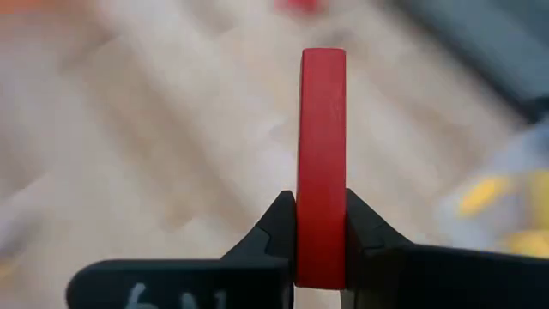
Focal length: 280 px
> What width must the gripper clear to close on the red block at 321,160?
15 mm
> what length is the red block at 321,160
79 mm
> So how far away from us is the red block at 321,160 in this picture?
90 mm
